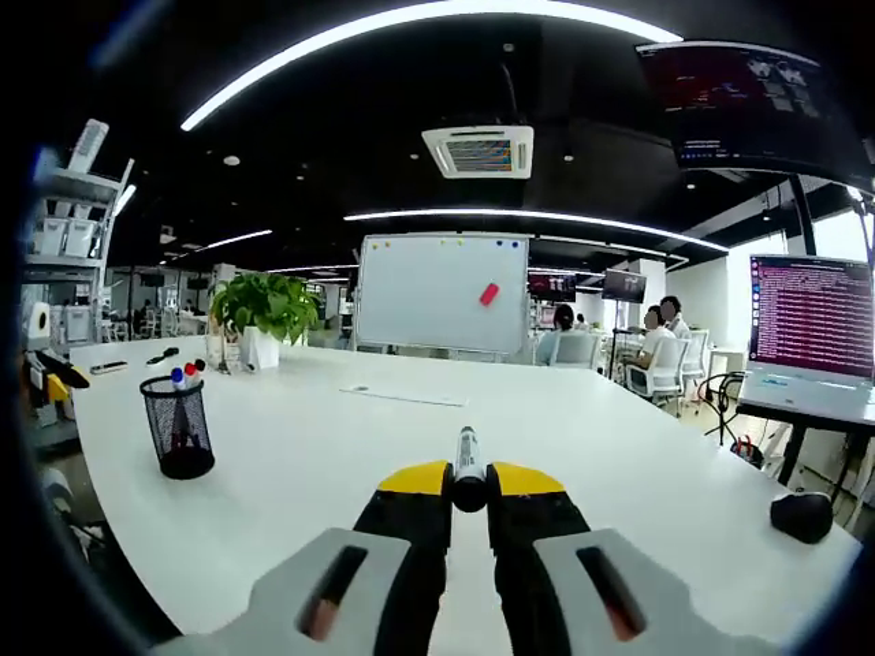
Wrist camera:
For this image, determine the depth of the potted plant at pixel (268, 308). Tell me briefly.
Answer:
Approximately 67 cm.
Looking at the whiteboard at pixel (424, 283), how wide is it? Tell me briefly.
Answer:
I'd say 59 cm.
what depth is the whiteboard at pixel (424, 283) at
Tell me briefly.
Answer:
Depth: 147 cm.
